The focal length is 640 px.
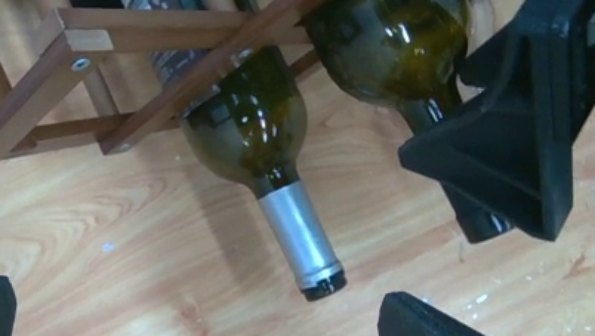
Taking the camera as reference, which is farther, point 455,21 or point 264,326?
point 264,326

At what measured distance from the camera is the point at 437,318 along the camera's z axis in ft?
0.404

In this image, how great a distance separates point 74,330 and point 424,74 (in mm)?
292

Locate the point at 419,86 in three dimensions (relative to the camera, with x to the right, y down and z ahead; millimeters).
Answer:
(55, -37, 317)

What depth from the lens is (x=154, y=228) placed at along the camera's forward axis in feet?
1.487

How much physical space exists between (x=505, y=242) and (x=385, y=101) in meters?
0.214

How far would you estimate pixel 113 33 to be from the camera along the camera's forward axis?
240 millimetres

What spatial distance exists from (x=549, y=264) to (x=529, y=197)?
242 mm

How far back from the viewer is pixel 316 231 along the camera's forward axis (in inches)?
14.89

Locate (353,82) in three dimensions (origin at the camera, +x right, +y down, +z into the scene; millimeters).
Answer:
(25, -41, 325)

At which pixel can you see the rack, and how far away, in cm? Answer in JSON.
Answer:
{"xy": [68, 37], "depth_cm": 22.0}

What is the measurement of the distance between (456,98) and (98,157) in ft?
0.847

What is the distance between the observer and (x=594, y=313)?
0.491 meters

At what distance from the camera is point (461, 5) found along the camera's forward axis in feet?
1.043

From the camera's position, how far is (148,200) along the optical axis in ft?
1.497

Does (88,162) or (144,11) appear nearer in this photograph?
(144,11)

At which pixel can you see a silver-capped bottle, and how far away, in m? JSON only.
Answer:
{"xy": [253, 123], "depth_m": 0.370}

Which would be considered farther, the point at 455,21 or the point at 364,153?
the point at 364,153

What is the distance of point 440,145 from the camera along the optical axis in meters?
0.294
